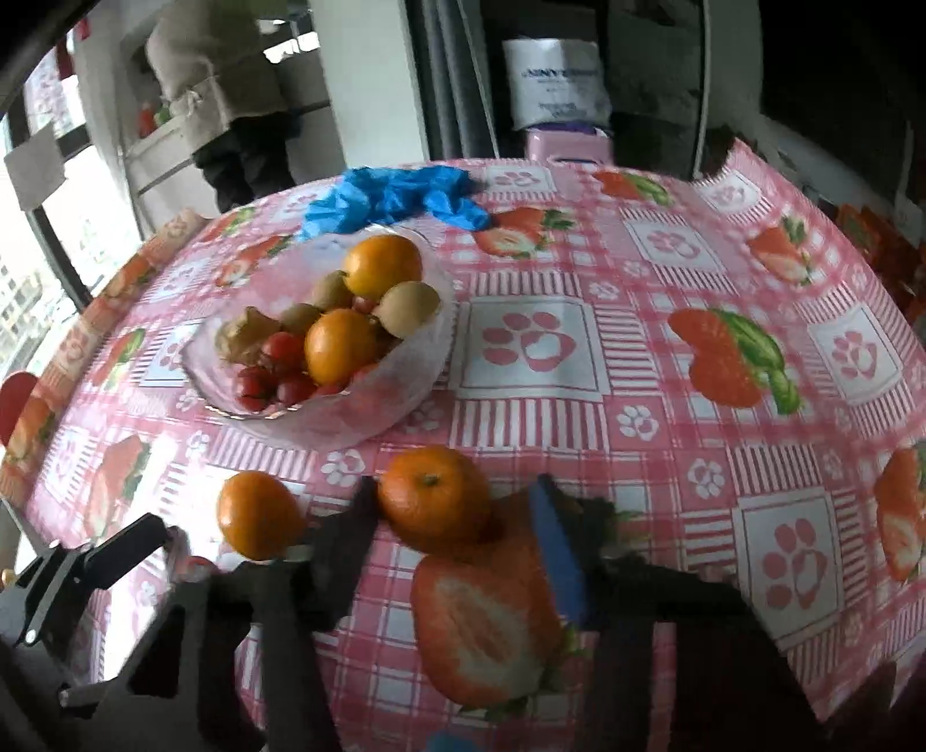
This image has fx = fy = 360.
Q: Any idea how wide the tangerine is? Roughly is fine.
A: 4 centimetres
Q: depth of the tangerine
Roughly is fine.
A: 10 centimetres
